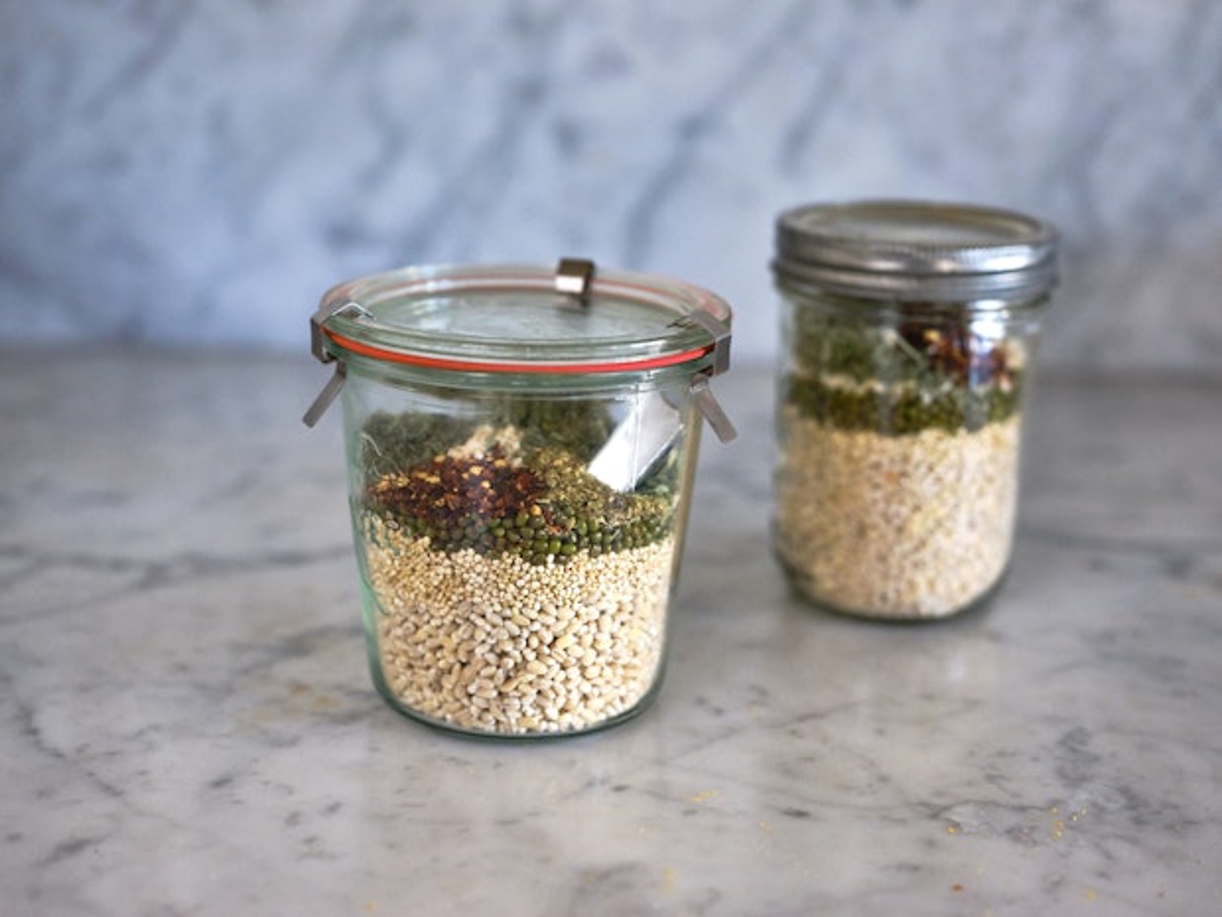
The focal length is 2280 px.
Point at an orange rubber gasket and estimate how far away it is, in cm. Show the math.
Location: (517, 367)
Edge pixels: (324, 332), (702, 355)
Size in the image = √((702 - 324)² + (355 - 332)²) = 379 px
Physical size ≈ 9.9 cm
Distance = focal length × physical size / size in the image = 2280 × 9.9 / 379 = 59.6 cm
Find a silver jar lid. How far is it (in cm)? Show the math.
Location: (915, 251)
Edge pixels: (777, 245), (1055, 257)
Size in the image = √((1055 - 777)² + (257 - 245)²) = 278 px
Physical size ≈ 8.2 cm
Distance = focal length × physical size / size in the image = 2280 × 8.2 / 278 = 67.3 cm
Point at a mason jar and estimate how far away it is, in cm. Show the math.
Location: (519, 482)
Edge pixels: (511, 734), (527, 269)
Size in the image = √((527 - 511)² + (734 - 269)²) = 465 px
Physical size ≈ 12.3 cm
Distance = focal length × physical size / size in the image = 2280 × 12.3 / 465 = 60.3 cm
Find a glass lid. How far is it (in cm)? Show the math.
Location: (521, 318)
Edge pixels: (316, 314), (726, 322)
Size in the image = √((726 - 316)² + (322 - 314)²) = 410 px
Physical size ≈ 11.3 cm
Distance = focal length × physical size / size in the image = 2280 × 11.3 / 410 = 62.8 cm
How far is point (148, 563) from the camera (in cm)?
73.2
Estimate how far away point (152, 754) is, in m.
0.606
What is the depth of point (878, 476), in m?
0.682
